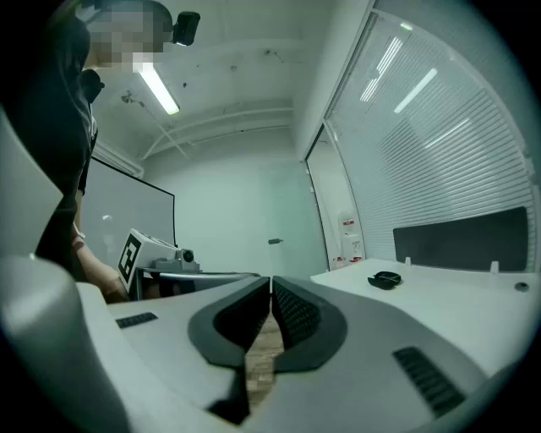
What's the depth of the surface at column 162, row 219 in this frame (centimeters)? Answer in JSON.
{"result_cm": 104.5}
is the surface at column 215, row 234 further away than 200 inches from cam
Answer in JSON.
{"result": false}
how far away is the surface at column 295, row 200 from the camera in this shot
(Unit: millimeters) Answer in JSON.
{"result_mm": 2021}
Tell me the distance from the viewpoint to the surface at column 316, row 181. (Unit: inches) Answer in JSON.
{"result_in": 88.4}
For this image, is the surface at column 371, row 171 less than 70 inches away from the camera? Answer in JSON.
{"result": true}
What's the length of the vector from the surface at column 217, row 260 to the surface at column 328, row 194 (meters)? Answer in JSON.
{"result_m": 2.281}
